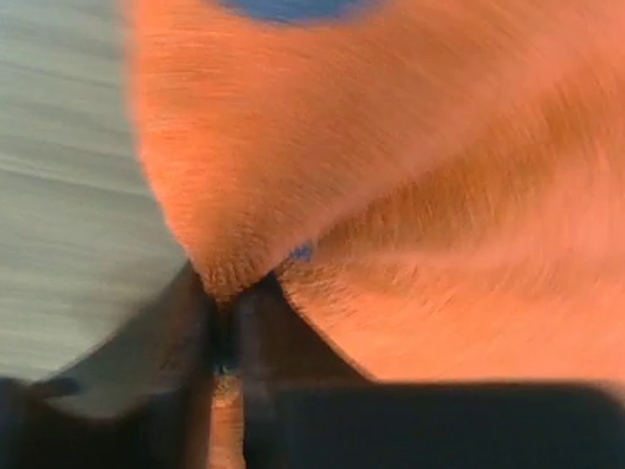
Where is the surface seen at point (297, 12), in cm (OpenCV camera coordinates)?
(-0.3, -3.7, 10.9)

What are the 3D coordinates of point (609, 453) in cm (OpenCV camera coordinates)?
(1.4, 1.0, 3.4)

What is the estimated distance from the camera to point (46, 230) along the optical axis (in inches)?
5.50

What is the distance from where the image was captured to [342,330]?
16.1 cm

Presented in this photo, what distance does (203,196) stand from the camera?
12.9cm

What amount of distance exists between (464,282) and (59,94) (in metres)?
0.10

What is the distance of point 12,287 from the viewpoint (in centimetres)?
15.3

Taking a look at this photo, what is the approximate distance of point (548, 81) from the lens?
126 mm

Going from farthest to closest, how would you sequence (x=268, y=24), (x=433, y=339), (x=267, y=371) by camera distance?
(x=433, y=339)
(x=268, y=24)
(x=267, y=371)

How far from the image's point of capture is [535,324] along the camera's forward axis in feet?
0.58

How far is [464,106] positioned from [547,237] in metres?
0.04

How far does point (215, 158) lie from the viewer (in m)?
0.12

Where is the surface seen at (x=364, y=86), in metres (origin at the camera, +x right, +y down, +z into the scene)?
(0.009, -0.027, 0.120)

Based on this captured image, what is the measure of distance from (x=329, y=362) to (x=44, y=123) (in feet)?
0.24

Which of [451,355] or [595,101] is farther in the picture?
[451,355]

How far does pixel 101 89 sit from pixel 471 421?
0.323 feet

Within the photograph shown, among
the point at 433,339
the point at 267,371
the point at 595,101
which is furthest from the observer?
the point at 433,339

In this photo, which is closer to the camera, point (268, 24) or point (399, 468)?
point (399, 468)

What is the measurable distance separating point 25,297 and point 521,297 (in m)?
0.12

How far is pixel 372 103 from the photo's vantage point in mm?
123

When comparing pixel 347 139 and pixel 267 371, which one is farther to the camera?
pixel 347 139

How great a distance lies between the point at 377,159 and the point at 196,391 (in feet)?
0.21

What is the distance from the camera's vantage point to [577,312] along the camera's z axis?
176mm
